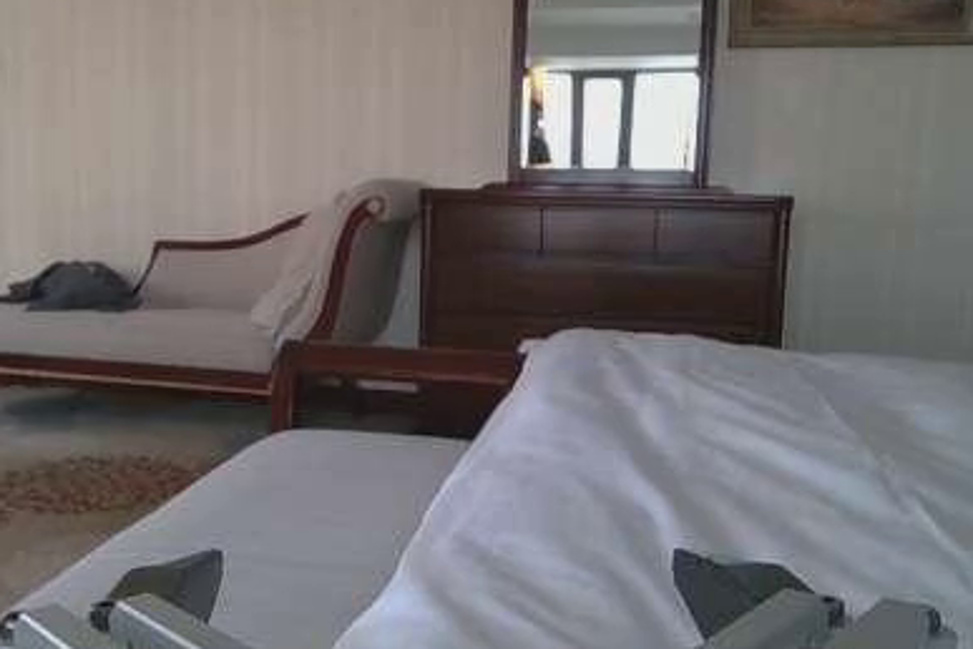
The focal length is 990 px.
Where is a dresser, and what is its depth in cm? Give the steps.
Position in the image: (524, 260)
Edges: (424, 266), (786, 272)
Apparent size = sqrt((786 - 424)^2 + (272 - 266)^2) = 362 px
Actual size: about 112.4 cm
Distance = focal length * actual size / apparent size = 990 * 112.4 / 362 = 307.4 cm
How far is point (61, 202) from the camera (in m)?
4.03
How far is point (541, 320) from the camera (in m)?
3.20
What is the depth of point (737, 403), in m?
1.17
